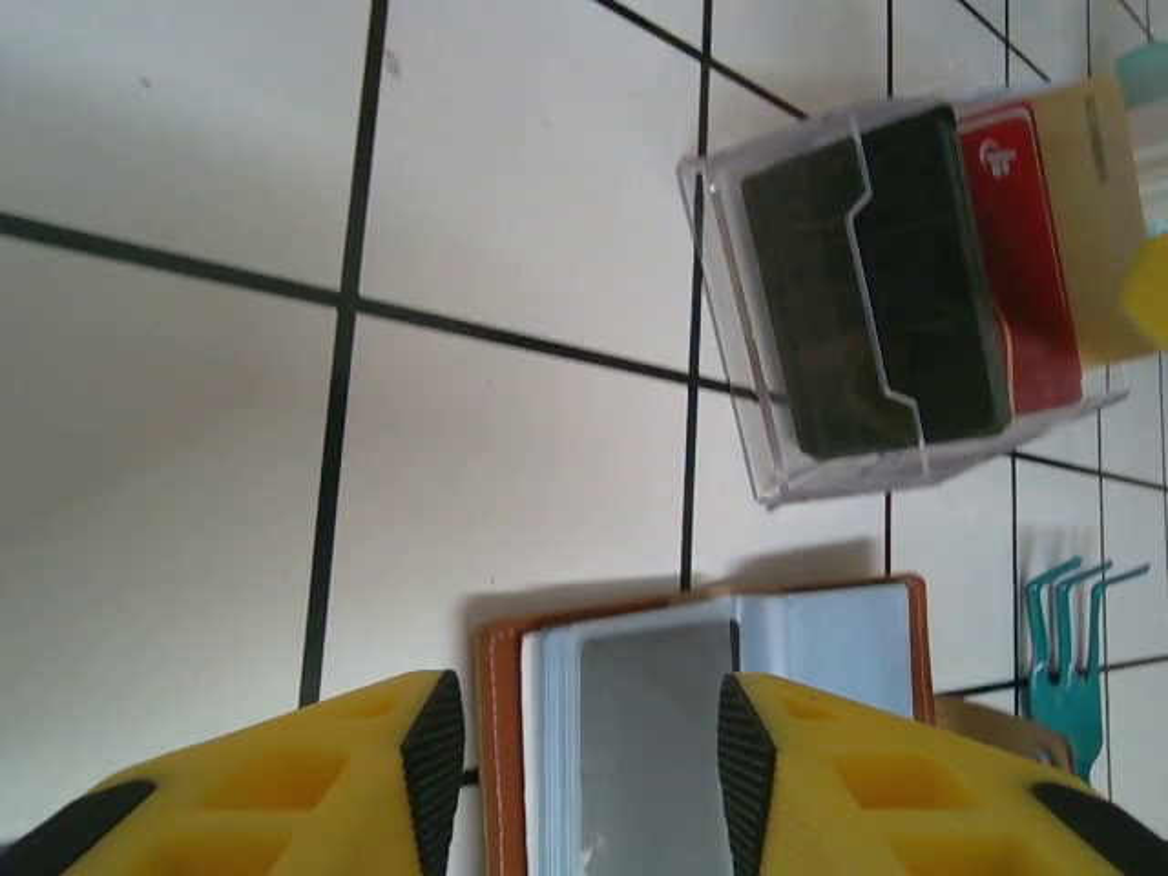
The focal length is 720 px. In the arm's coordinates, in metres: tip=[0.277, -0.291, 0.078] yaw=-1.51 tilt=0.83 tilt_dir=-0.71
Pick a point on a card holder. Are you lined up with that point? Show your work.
Card holder: at (497, 732)
Where the gripper would land if lowered vertically: (382, 633)
Error right in the picture ≈ 0.022 m
Error up in the picture ≈ -0.022 m
Picture right, in the arm's axes = (cos(yaw), sin(yaw)) = (cos(-1.51), sin(-1.51)) = (0.061, -0.998)
Picture up, in the arm's axes = (-sin(yaw), cos(yaw)) = (0.998, 0.061)
Move = error right × picture right + error up × picture up = 0.022 × (0.061, -0.998) + (-0.022) × (0.998, 0.061) = (-0.021, -0.023) m
Goal = tip + move = (0.277, -0.291) + (-0.021, -0.023) = (0.256, -0.314) m
Distance to move = √((-0.021)² + (-0.023)²) = 0.031 m
Lined up (within 0.02 m)? 0.031 ≥ 0.02, so no
